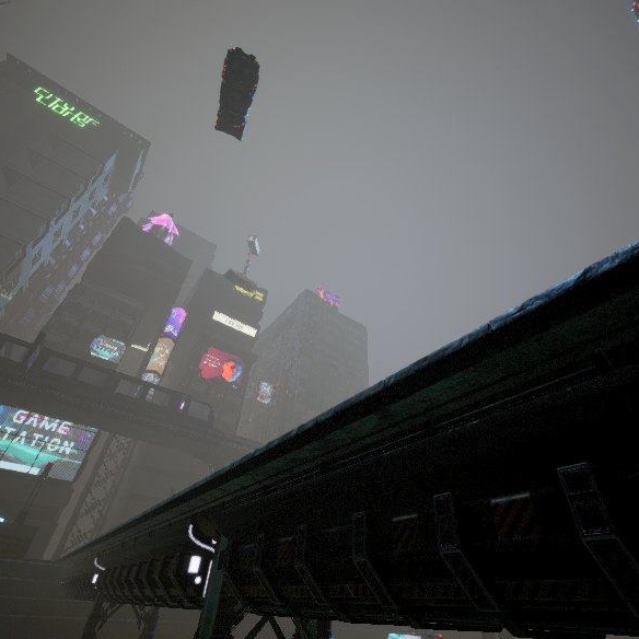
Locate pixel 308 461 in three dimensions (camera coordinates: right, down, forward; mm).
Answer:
(-170, 2395, 5888)

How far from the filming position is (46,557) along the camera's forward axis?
64.0 m

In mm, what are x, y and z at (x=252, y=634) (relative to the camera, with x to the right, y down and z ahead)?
(-1389, 6633, 7342)

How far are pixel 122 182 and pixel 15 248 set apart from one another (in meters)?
34.0

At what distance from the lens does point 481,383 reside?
3.67m

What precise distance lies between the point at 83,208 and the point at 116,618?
65569mm

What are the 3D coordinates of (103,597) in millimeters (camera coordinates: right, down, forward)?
(-9473, 12299, 15607)

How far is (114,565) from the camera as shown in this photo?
49.8 feet

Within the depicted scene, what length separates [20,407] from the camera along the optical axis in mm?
32486

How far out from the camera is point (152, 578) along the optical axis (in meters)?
10.6

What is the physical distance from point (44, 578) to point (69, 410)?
12.9 m

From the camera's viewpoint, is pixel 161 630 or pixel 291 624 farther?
pixel 291 624

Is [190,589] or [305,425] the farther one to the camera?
[190,589]

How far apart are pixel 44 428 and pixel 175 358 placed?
29.0 m

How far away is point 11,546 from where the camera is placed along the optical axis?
24807 mm

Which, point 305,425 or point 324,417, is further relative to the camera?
point 305,425

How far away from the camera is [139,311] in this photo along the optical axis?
168 ft

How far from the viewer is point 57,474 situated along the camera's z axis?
35849 mm

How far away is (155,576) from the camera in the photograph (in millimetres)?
9761

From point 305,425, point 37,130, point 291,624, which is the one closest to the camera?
point 305,425

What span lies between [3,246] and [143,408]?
34776 millimetres

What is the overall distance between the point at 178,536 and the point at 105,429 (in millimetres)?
31742

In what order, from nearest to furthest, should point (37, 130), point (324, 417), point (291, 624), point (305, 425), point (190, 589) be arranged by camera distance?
1. point (324, 417)
2. point (305, 425)
3. point (190, 589)
4. point (291, 624)
5. point (37, 130)
